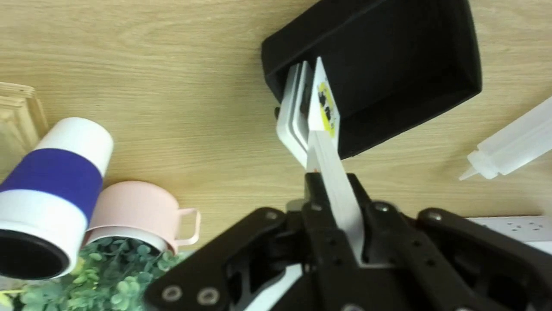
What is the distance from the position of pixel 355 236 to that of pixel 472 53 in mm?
240

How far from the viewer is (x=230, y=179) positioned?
17.88 inches

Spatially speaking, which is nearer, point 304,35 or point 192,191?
point 304,35

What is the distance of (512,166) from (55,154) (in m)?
0.517

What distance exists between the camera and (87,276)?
350mm

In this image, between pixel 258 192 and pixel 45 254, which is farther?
pixel 258 192

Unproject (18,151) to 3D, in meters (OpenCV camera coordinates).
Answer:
(-0.264, -0.006, 0.325)

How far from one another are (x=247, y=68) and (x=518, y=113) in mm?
350

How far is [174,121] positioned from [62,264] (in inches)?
7.15

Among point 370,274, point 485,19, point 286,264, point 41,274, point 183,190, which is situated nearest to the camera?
point 370,274

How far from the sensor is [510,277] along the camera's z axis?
97 mm

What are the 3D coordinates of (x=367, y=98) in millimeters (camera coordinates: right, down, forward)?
(105, -68, 365)

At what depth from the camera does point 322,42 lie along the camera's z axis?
1.046ft

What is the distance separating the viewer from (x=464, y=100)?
0.988 ft

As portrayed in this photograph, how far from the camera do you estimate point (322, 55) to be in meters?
0.328

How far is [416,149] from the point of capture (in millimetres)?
439

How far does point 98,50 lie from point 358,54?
0.262 m

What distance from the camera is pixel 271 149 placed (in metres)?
0.420

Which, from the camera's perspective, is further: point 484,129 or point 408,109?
point 484,129

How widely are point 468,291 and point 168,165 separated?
40.0 centimetres

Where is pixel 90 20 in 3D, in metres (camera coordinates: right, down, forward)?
(-0.172, -0.126, 0.294)

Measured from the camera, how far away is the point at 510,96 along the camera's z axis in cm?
38.6

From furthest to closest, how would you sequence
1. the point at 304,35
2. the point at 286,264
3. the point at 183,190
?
the point at 183,190 → the point at 304,35 → the point at 286,264
